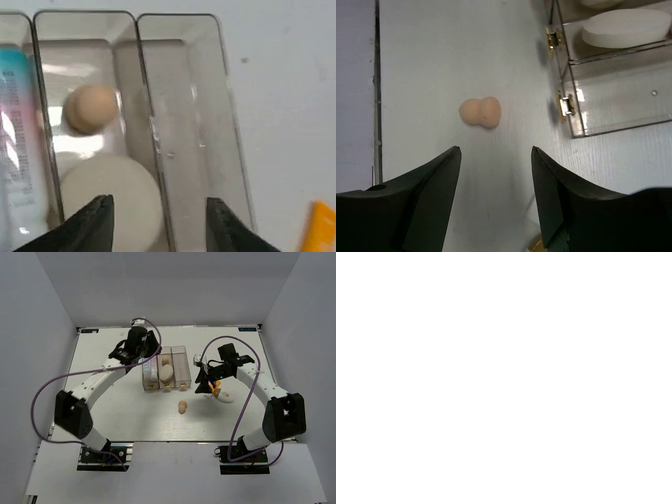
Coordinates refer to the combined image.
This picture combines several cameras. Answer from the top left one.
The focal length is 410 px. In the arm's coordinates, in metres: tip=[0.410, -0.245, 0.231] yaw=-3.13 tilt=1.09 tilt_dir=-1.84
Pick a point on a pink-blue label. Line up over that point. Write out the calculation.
Pink-blue label: at (18, 150)
Going straight down, the gripper lands at: (47, 211)
Gap right in the image ≈ -0.031 m
Gap up in the image ≈ 0.041 m
Image right, in the arm's axes = (cos(yaw), sin(yaw)) = (cos(-3.13), sin(-3.13)) = (-1.000, -0.012)
Image up, in the arm's axes = (-sin(yaw), cos(yaw)) = (0.012, -1.000)
Move = gap right × image right + gap up × image up = -0.031 × (-1.000, -0.012) + 0.041 × (0.012, -1.000) = (0.031, -0.041) m
New position = tip + move = (0.410, -0.245) + (0.031, -0.041) = (0.441, -0.286) m
Distance to move = √(0.031² + (-0.041)²) = 0.051 m
Lined up to begin with (within 0.02 m)? 0.051 ≥ 0.02, so no
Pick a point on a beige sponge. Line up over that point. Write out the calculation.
Beige sponge: at (90, 108)
Going straight down, the gripper lands at: (47, 211)
Gap right in the image ≈ 0.018 m
Gap up in the image ≈ 0.077 m
Image right, in the arm's axes = (cos(yaw), sin(yaw)) = (cos(-3.13), sin(-3.13)) = (-1.000, -0.012)
Image up, in the arm's axes = (-sin(yaw), cos(yaw)) = (0.012, -1.000)
Move = gap right × image right + gap up × image up = 0.018 × (-1.000, -0.012) + 0.077 × (0.012, -1.000) = (-0.017, -0.077) m
New position = tip + move = (0.410, -0.245) + (-0.017, -0.077) = (0.393, -0.322) m
Distance to move = √((-0.017)² + (-0.077)²) = 0.079 m
Lined up to begin with (within 0.02 m)? 0.079 ≥ 0.02, so no
